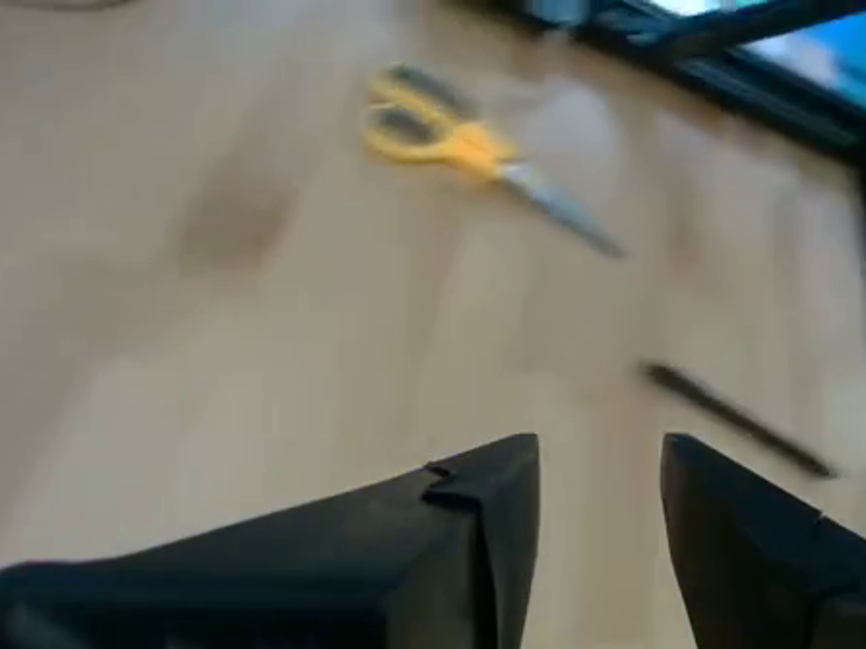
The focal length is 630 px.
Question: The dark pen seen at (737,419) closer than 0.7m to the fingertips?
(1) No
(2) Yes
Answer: 2

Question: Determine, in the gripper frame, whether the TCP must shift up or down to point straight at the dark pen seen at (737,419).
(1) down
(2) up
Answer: 1

